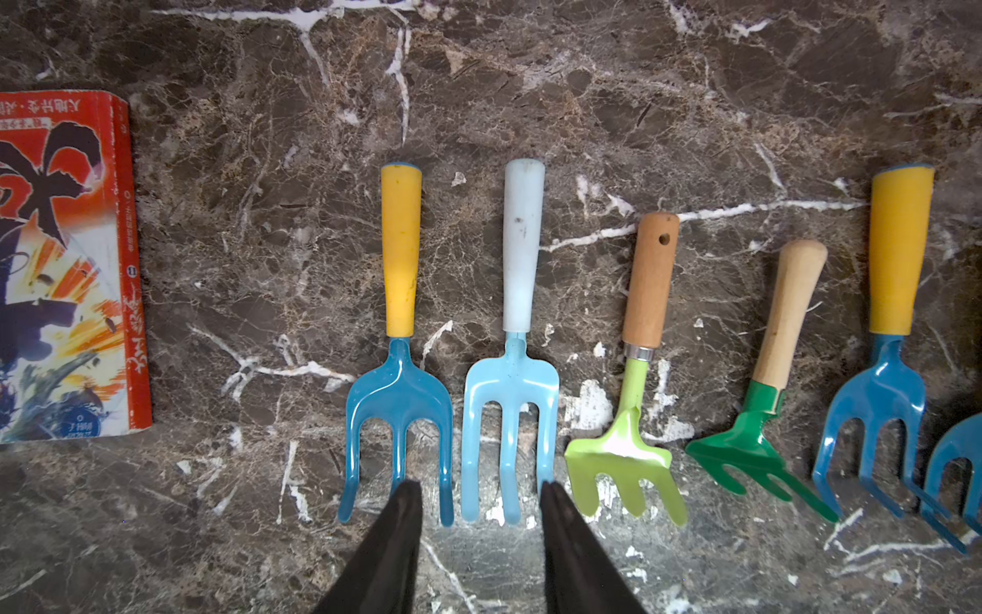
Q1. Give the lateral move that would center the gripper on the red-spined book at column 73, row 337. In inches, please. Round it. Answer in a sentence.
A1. In the left-right direction, the red-spined book at column 73, row 337 is displaced from the claw by 10in to the left.

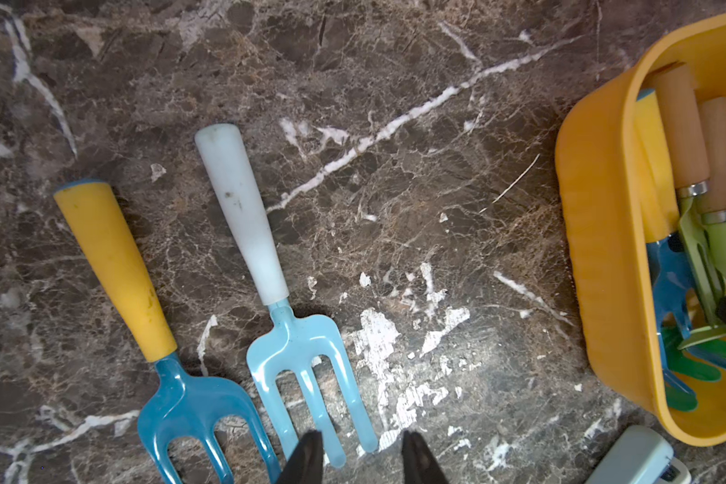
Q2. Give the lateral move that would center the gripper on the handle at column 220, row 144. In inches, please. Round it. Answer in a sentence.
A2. In the left-right direction, the handle at column 220, row 144 is displaced from the claw by 3in to the left.

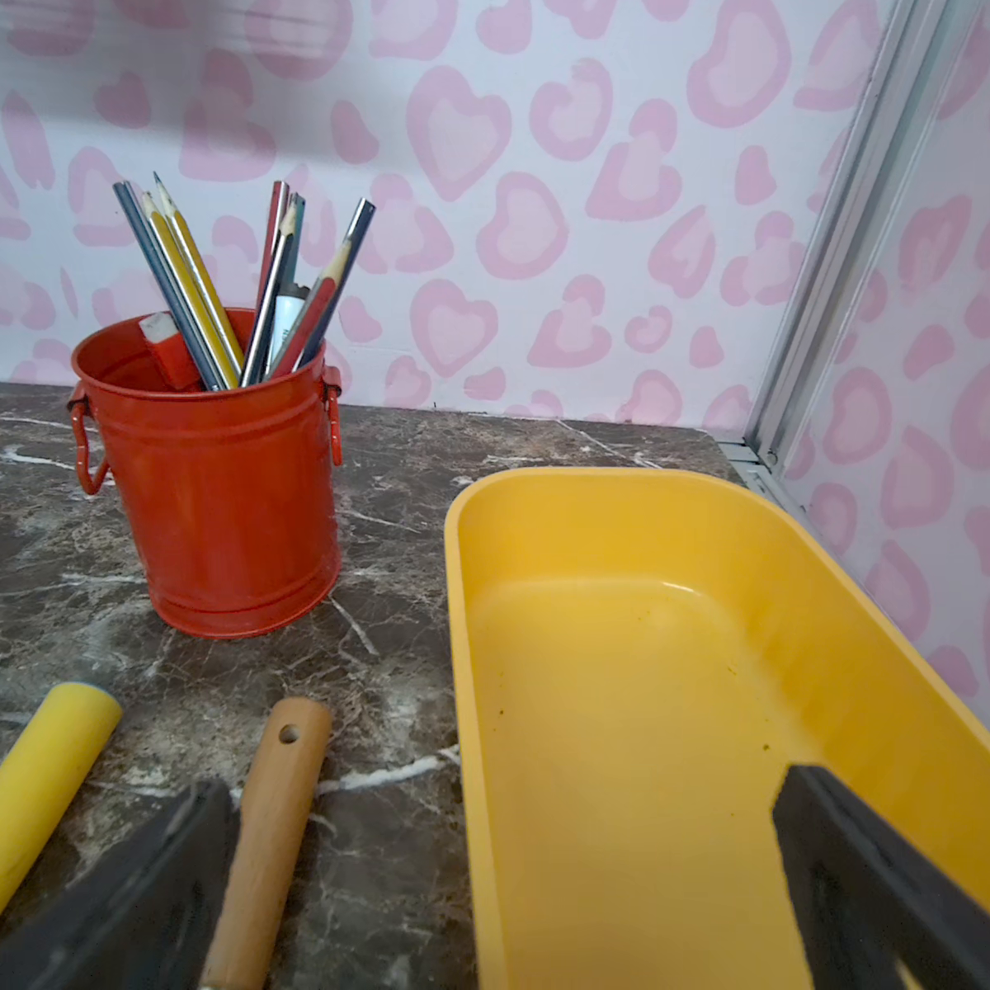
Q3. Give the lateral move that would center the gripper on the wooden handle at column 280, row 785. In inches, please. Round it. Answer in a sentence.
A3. In the left-right direction, the wooden handle at column 280, row 785 is displaced from the claw by 3in to the left.

